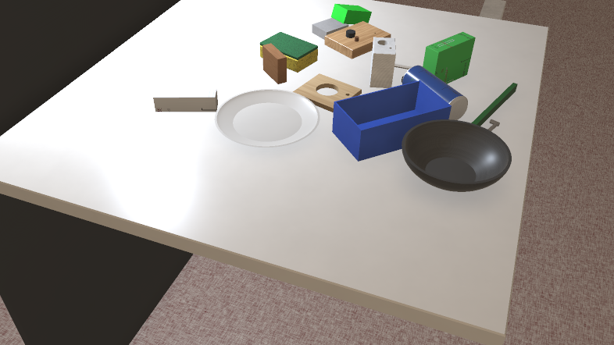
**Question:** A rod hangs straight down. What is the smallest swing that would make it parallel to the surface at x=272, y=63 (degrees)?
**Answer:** 0 degrees

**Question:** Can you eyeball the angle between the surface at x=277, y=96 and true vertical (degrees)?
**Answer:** 69 degrees

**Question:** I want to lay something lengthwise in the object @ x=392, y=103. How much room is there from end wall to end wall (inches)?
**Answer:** 6.7in

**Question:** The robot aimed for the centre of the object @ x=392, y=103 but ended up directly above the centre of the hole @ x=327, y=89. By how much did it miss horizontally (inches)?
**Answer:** 6.7in

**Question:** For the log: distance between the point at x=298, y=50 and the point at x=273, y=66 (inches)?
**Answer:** 3.1in

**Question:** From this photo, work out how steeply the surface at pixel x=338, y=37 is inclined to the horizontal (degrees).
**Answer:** 1 degree

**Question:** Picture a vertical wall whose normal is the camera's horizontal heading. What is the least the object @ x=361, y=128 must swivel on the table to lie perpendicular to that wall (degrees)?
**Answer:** 63 degrees

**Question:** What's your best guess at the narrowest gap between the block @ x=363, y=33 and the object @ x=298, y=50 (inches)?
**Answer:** 2.4in

